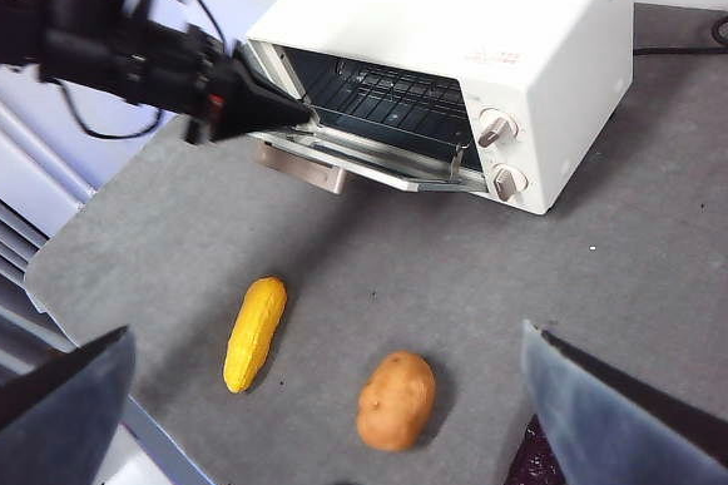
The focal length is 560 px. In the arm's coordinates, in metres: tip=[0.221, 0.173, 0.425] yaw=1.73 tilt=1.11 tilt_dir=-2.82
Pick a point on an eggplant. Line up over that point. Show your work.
Eggplant: pixel (534, 484)
Spot straight below the gripper: below the image
Error right in the image ≈ 0.045 m
Error up in the image ≈ 0.074 m
Image right, in the arm's axes = (cos(yaw), sin(yaw)) = (cos(1.73), sin(1.73)) = (-0.159, 0.987)
Image up, in the arm's axes = (-sin(yaw), cos(yaw)) = (-0.987, -0.159)
Move = error right × image right + error up × image up = 0.045 × (-0.159, 0.987) + 0.074 × (-0.987, -0.159) = (-0.080, 0.033) m
Target = tip + move = (0.221, 0.173) + (-0.080, 0.033) = (0.141, 0.206) m
Distance to move = √((-0.080)² + 0.033²) = 0.087 m
Lined up before the move (within 0.02 m)? 0.087 ≥ 0.02, so no
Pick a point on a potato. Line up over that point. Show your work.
Potato: pixel (399, 400)
Spot straight below the gripper: below the image
Error right in the image ≈ -0.052 m
Error up in the image ≈ 0.145 m
Image right, in the arm's axes = (cos(yaw), sin(yaw)) = (cos(1.73), sin(1.73)) = (-0.159, 0.987)
Image up, in the arm's axes = (-sin(yaw), cos(yaw)) = (-0.987, -0.159)
Move = error right × image right + error up × image up = -0.052 × (-0.159, 0.987) + 0.145 × (-0.987, -0.159) = (-0.135, -0.074) m
Target = tip + move = (0.221, 0.173) + (-0.135, -0.074) = (0.086, 0.099) m
Distance to move = √((-0.135)² + (-0.074)²) = 0.154 m
Lined up before the move (within 0.02 m)? 0.154 ≥ 0.02, so no
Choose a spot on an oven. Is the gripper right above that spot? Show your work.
Oven: pixel (465, 45)
Spot straight below the gripper: below the image
Error right in the image ≈ 0.061 m
Error up in the image ≈ 0.379 m
Image right, in the arm's axes = (cos(yaw), sin(yaw)) = (cos(1.73), sin(1.73)) = (-0.159, 0.987)
Image up, in the arm's axes = (-sin(yaw), cos(yaw)) = (-0.987, -0.159)
Move = error right × image right + error up × image up = 0.061 × (-0.159, 0.987) + 0.379 × (-0.987, -0.159) = (-0.384, 0.000) m
Target = tip + move = (0.221, 0.173) + (-0.384, 0.000) = (-0.163, 0.173) m
Distance to move = √((-0.384)² + 0.000²) = 0.384 m
Lined up (within 0.02 m)? 0.384 ≥ 0.02, so no
